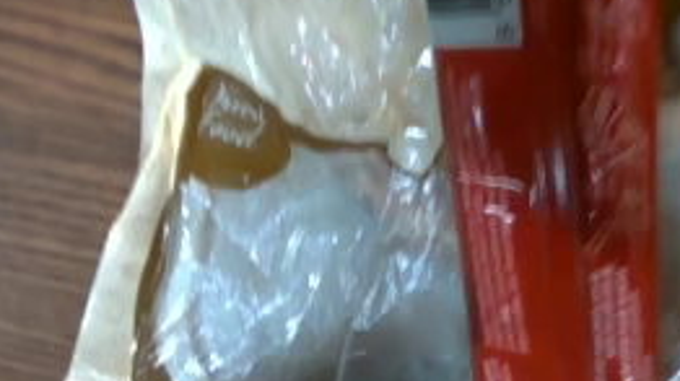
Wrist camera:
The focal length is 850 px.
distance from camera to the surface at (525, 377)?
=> 11.7 cm
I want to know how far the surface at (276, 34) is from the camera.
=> 13.4 cm
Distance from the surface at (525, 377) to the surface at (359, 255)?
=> 3.7 cm
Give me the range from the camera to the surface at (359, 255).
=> 14.2 cm
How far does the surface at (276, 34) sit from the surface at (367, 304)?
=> 4.7 cm
